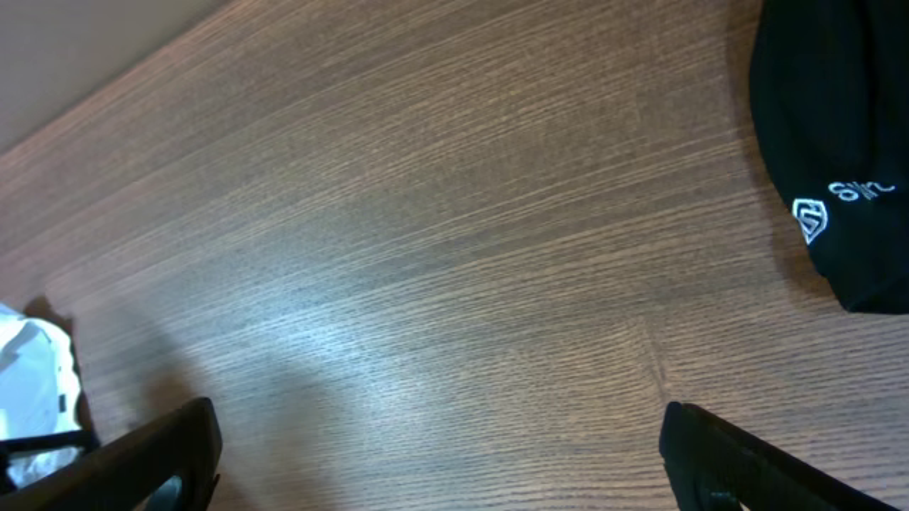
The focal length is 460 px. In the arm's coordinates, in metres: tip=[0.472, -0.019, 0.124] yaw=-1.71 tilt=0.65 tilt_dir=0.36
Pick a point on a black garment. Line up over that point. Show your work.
Black garment: at (831, 44)
Where the gripper would land: (548, 363)
Error right in the image: about 0.116 m
Error up in the image: about 0.129 m
Image right, in the arm's axes = (cos(yaw), sin(yaw)) = (cos(-1.71), sin(-1.71)) = (-0.139, -0.990)
Image up, in the arm's axes = (-sin(yaw), cos(yaw)) = (0.990, -0.139)
Move = error right * image right + error up * image up = 0.116 * (-0.139, -0.990) + 0.129 * (0.990, -0.139) = (0.112, -0.133) m
Target = tip + move = (0.472, -0.019) + (0.112, -0.133) = (0.584, -0.152) m
Length of the move = sqrt(0.112^2 + (-0.133)^2) = 0.174 m
Lined up already (within 0.02 m)? 0.174 >= 0.02, so no
